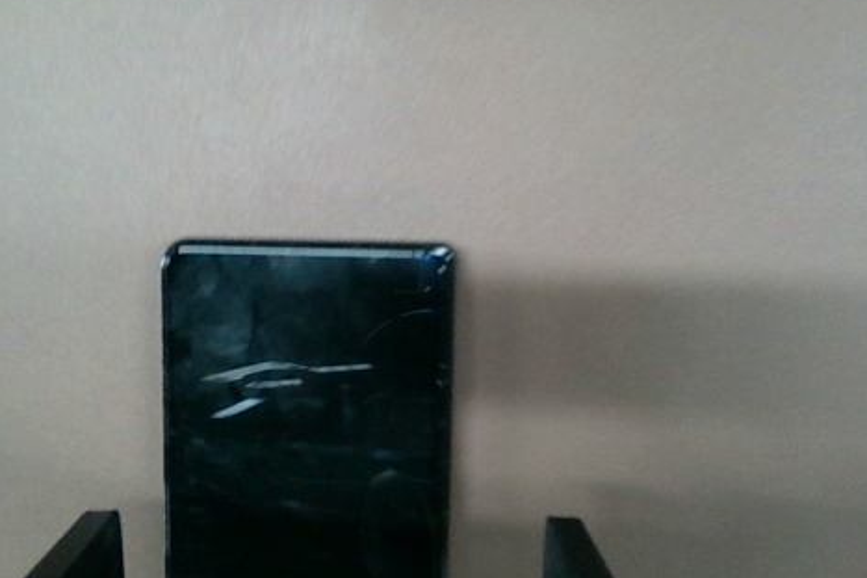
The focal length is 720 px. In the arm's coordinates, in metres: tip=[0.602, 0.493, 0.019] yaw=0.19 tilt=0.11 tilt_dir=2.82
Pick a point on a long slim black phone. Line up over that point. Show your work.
Long slim black phone: pixel (307, 476)
Spot straight below the gripper: (349, 505)
Offset right in the picture ≈ -0.011 m
Offset up in the picture ≈ 0.007 m
Picture right, in the arm's axes = (cos(yaw), sin(yaw)) = (cos(0.19), sin(0.19)) = (0.982, 0.189)
Picture up, in the arm's axes = (-sin(yaw), cos(yaw)) = (-0.189, 0.982)
Move = offset right × picture right + offset up × picture up = -0.011 × (0.982, 0.189) + 0.007 × (-0.189, 0.982) = (-0.012, 0.005) m
Goal = tip + move = (0.602, 0.493) + (-0.012, 0.005) = (0.590, 0.498) m
Distance to move = √((-0.012)² + 0.005²) = 0.013 m
Lined up already (within 0.02 m)? 0.013 < 0.02, so yes
